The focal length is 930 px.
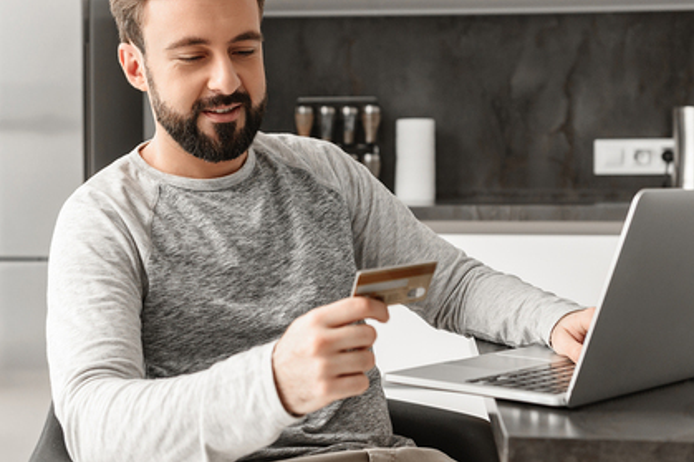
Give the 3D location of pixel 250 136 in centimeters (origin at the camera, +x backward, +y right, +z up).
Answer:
(-126, -13, 13)

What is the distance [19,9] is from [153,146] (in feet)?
4.02

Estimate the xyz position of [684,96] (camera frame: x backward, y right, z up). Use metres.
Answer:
(-3.00, 1.07, 0.43)

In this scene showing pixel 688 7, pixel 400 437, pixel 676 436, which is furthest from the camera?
pixel 688 7

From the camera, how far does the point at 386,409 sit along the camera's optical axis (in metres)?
1.28

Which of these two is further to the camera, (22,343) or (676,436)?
(22,343)

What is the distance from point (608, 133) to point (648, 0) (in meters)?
0.44

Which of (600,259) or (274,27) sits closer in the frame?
(600,259)

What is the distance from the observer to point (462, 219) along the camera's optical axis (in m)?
2.48

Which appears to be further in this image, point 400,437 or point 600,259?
point 600,259

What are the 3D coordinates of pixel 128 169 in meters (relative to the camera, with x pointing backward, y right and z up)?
(-1.27, -0.30, 0.08)

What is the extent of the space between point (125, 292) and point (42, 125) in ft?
4.55

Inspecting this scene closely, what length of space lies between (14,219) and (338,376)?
5.73 feet

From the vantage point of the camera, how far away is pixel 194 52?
1204 mm

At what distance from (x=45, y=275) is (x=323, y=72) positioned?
1194 millimetres

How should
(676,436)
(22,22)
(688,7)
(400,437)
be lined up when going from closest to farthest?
1. (676,436)
2. (400,437)
3. (22,22)
4. (688,7)

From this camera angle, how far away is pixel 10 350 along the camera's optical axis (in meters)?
2.35

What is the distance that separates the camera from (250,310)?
3.94 ft

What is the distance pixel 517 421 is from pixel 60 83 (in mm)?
1827

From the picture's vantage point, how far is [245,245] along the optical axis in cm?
124

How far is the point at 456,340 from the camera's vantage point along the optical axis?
8.01 feet

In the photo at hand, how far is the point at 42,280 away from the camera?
7.71 feet

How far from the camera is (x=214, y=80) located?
1.21 metres
